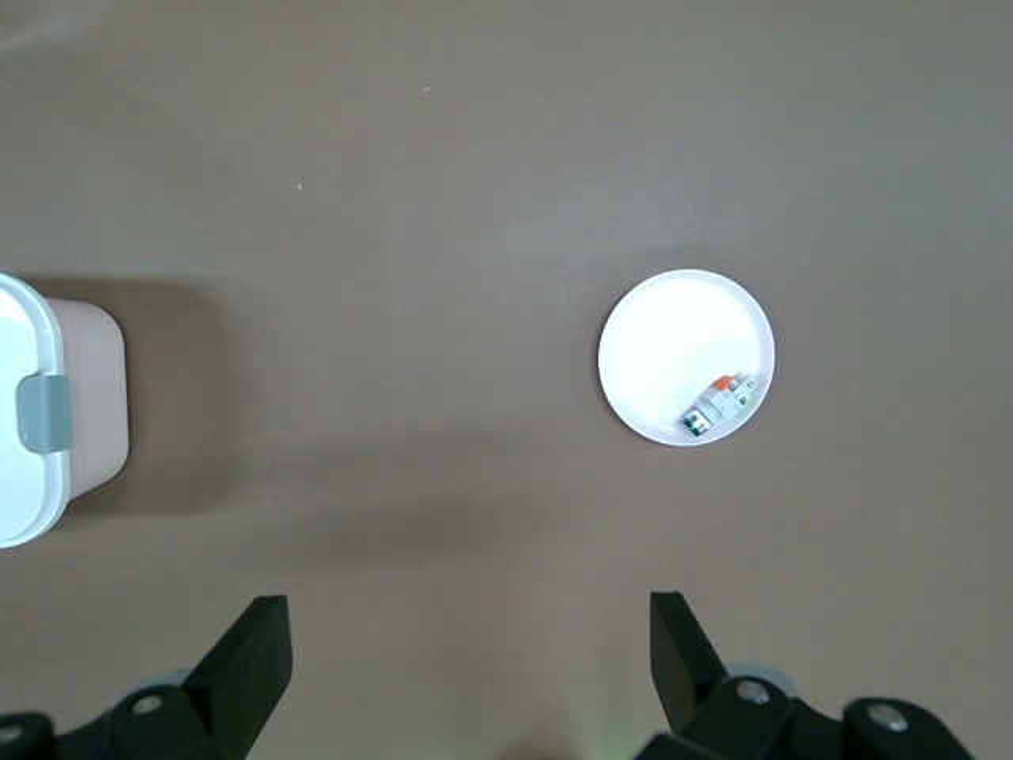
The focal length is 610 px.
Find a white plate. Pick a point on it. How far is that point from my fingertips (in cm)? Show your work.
Where the fingertips would meet: at (469, 605), depth ≈ 16.4 cm
White plate: at (687, 328), depth ≈ 64.7 cm
Forward = object depth - fingertip depth = 64.7 - 16.4 = 48.3 cm
Right of the fingertips ≈ 19.8 cm
Down from the fingertips ≈ -11.7 cm
Straight-line distance = √(forward² + right² + down²) = √(48.3² + 19.8² + (-11.7)²) = 53.5 cm
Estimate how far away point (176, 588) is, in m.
0.684
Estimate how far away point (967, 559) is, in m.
0.674
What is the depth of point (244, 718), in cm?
12.4
